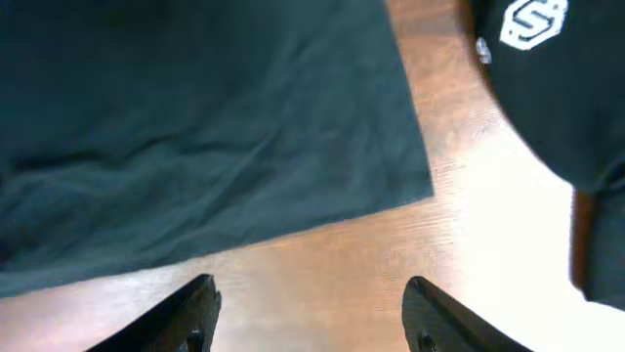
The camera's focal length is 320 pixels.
[INFO] the white logo at (x=532, y=22) camera range: 5.5 in
[INFO] spatial distance point (x=475, y=255) to the white logo at (x=532, y=22): 5.6 in
[INFO] point (x=584, y=41) or point (x=475, y=255) in front: point (x=584, y=41)
[INFO] point (x=311, y=254) depth from viewpoint: 9.3 in
[INFO] point (x=519, y=152) depth (from camera): 7.1 in
